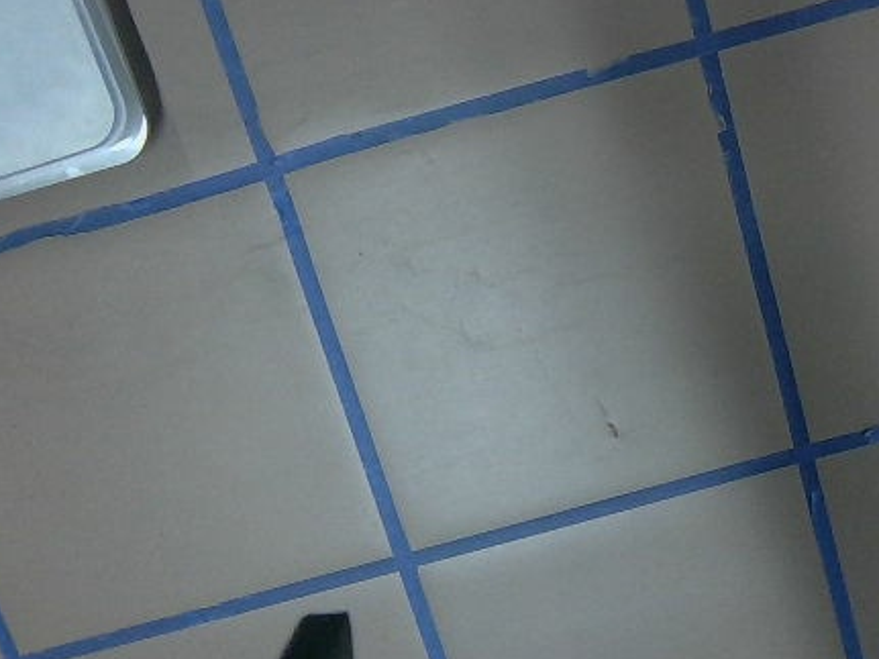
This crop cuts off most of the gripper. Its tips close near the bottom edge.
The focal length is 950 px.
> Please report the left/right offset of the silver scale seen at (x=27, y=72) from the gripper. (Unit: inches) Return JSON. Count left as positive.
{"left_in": 10.8}
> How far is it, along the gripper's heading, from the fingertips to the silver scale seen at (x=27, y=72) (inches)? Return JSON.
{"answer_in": 12.4}
